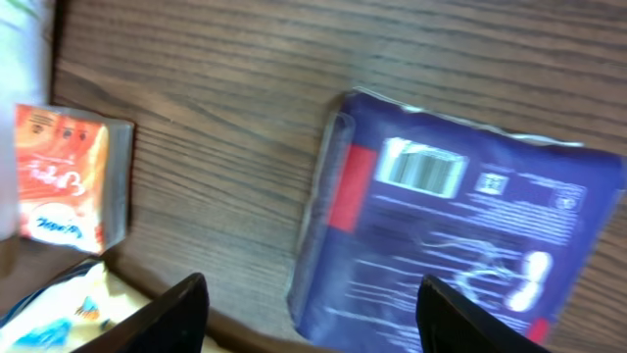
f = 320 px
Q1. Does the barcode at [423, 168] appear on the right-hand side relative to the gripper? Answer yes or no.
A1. Yes

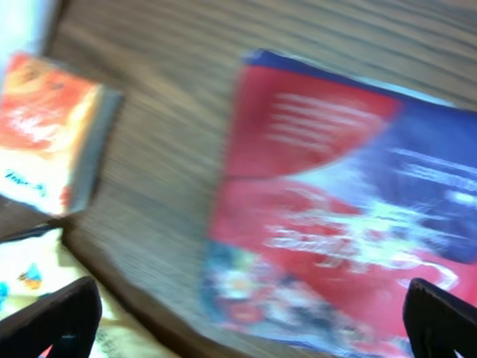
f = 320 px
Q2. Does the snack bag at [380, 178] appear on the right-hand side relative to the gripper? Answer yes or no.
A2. Yes

